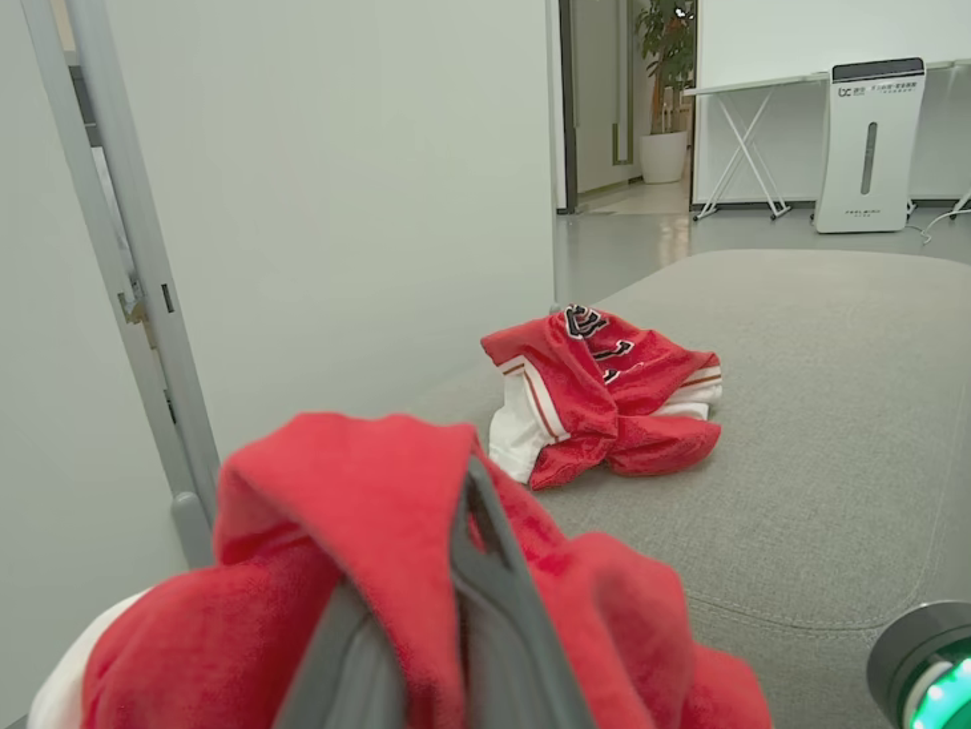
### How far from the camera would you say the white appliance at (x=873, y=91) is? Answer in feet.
Around 8.1 feet.

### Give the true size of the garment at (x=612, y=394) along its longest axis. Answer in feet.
My estimate is 0.6 feet.

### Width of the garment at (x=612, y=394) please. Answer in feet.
It's about 0.4 feet across.

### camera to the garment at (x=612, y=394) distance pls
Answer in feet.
It's 1.7 feet away.

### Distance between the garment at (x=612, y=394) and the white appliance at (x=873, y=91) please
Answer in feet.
Around 9.4 feet, point to point.

